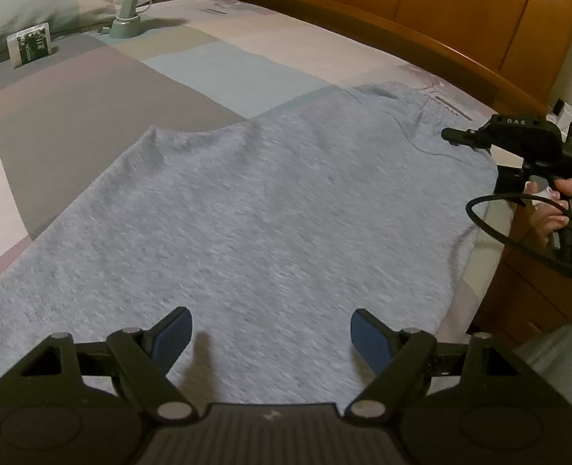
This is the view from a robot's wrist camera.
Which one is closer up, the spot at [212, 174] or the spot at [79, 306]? The spot at [79, 306].
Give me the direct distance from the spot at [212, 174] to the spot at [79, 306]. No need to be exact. 143 mm.
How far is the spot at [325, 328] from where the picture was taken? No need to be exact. 192 mm.
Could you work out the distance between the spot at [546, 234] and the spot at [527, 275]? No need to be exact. 374 mm.
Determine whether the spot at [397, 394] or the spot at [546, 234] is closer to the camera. The spot at [397, 394].
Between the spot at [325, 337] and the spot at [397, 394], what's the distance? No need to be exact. 123 mm.
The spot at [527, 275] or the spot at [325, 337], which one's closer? The spot at [325, 337].
